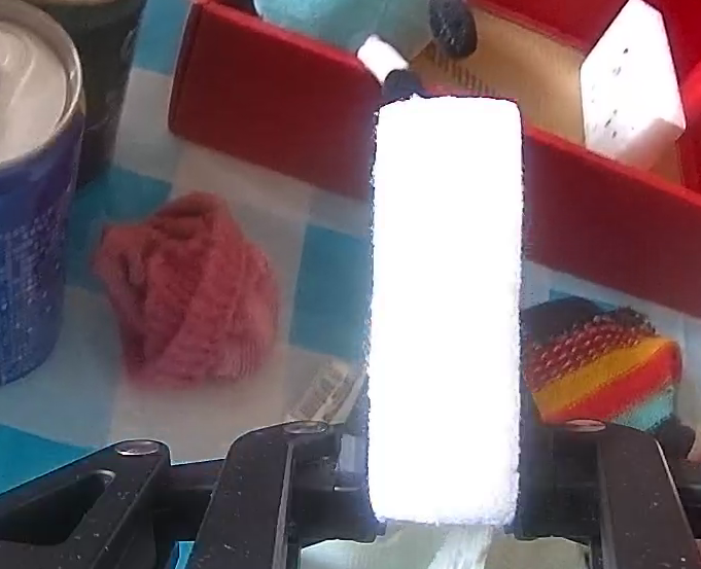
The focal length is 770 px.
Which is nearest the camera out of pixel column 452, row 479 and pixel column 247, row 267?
Pixel column 452, row 479
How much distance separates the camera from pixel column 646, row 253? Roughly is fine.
Roughly 31 centimetres
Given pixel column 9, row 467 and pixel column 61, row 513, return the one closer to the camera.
Pixel column 61, row 513
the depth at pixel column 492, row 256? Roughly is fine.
Roughly 9 centimetres
